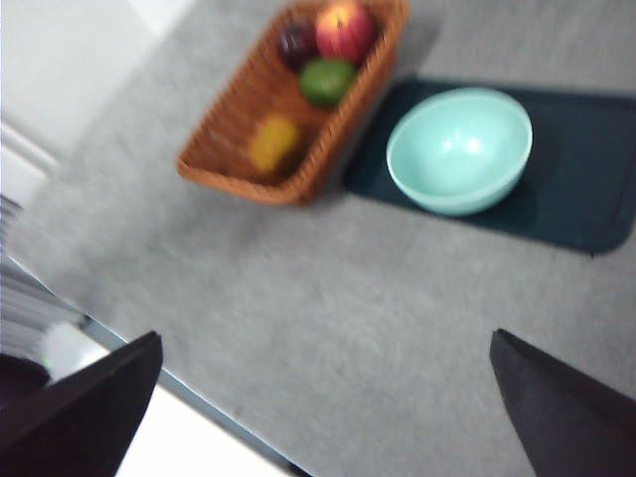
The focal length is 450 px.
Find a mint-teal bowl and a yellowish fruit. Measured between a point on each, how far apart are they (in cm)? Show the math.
Mint-teal bowl: at (458, 150), depth ≈ 43.8 cm
Yellowish fruit: at (274, 142), depth ≈ 48.1 cm
Difference across the image ≈ 18.5 cm
Depth difference = 48.1 - 43.8 = 4.3 cm
Straight-line distance = √(difference across the image² + depth difference²) = √(18.5² + 4.3²) = 19.0 cm
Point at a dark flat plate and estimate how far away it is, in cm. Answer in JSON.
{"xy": [577, 189], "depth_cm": 38.3}
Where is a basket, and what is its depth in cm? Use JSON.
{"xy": [238, 119], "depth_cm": 56.5}
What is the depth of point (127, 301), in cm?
53.5
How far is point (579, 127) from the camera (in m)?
0.41
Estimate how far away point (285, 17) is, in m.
0.58
